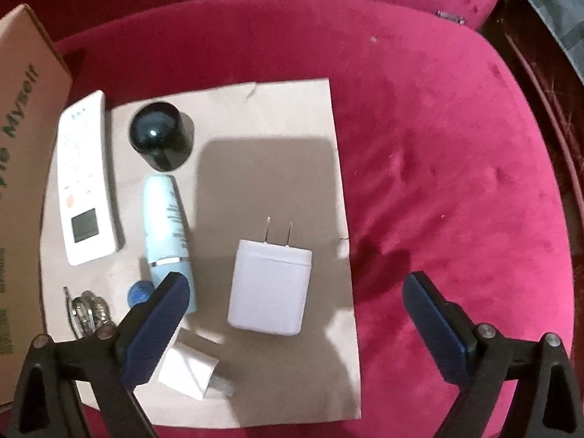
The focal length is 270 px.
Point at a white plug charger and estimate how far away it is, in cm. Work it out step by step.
Location: (269, 295)
Edges: (234, 270), (309, 282)
Apparent span = sqrt((309 - 234)^2 + (282 - 270)^2) = 76 px
Physical span: about 4.2 cm
Distance = focal length * physical span / apparent span = 270 * 4.2 / 76 = 14.9 cm
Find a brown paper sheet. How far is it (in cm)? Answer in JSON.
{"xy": [286, 130], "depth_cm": 18.7}
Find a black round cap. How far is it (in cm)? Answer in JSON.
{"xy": [160, 136], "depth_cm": 14.4}
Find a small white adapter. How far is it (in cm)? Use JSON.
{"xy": [191, 374], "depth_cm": 12.0}
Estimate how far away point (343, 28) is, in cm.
23.8
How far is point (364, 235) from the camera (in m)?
0.180
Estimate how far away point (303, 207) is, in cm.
17.6
